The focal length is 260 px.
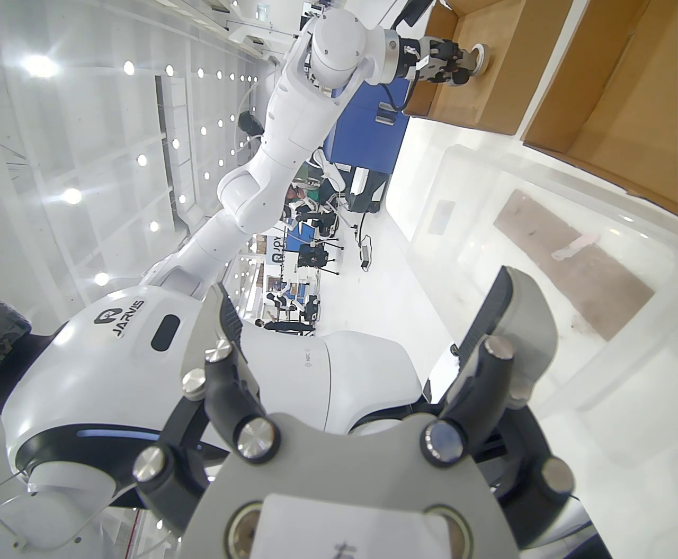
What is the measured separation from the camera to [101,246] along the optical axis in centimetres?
364.3

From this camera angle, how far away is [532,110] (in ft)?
1.109

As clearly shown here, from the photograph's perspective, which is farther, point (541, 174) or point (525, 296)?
point (541, 174)

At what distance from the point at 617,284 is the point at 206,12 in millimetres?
7736

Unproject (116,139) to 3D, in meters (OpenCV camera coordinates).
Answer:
(-3.662, -1.944, 3.654)

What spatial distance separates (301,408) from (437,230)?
14.83 inches

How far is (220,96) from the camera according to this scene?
594.2cm

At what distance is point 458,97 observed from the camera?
49.5 cm

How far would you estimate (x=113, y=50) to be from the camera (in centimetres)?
325.1

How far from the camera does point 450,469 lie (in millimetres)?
53

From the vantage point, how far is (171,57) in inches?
172.36

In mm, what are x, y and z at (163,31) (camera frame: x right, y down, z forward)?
(-3313, -4105, 4053)

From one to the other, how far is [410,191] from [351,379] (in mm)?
460

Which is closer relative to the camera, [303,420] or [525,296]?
[525,296]

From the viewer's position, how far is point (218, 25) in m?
5.033

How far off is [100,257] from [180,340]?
16.067 ft

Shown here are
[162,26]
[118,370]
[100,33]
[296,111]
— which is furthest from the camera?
[162,26]
